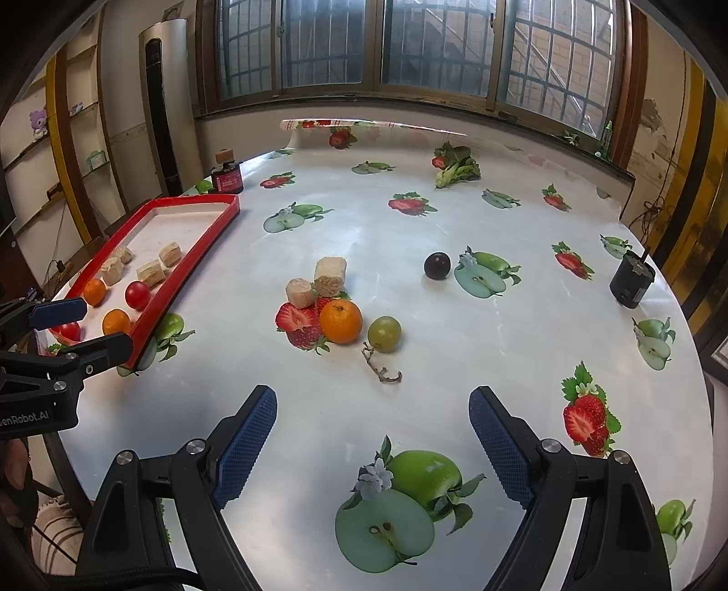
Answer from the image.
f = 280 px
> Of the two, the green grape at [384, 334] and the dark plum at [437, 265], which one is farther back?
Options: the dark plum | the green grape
the dark plum
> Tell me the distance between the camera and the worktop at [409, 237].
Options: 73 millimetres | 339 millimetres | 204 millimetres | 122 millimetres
339 millimetres
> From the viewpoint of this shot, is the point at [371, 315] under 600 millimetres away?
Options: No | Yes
Yes
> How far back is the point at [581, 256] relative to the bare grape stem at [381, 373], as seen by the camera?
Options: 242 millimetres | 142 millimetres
142 millimetres
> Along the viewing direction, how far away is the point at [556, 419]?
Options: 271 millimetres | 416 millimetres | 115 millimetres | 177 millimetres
177 millimetres
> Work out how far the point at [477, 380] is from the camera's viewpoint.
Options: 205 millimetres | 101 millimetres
205 millimetres
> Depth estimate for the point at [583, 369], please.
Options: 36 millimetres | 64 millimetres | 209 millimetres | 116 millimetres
209 millimetres
